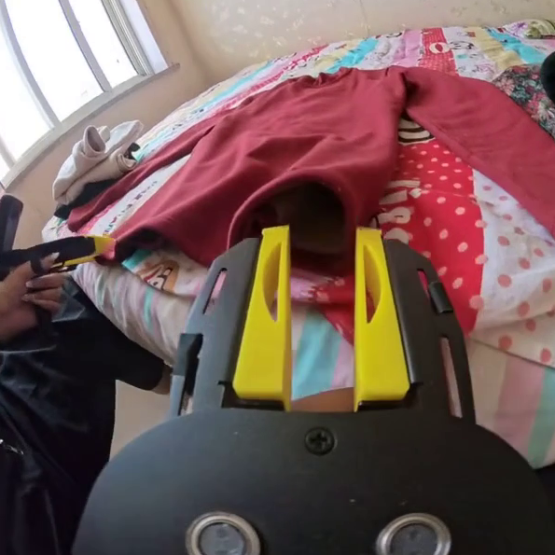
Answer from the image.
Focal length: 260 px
So how far away from us is the point at 234,361 in this picture? A rough figure will do. Answer in a sentence. The point at 234,361 sits about 3 in away.
Is the point at 340,438 or the point at 181,49 the nearer one? Answer in a sentence. The closer one is the point at 340,438.
Please determine how far apart the point at 499,139 and the point at 234,361 are. A rough figure will do. Tell me briefly. About 14 in, straight-line.
Which is farther away in this picture, the point at 486,145 or the point at 117,207? Answer in a sentence. The point at 117,207 is further.
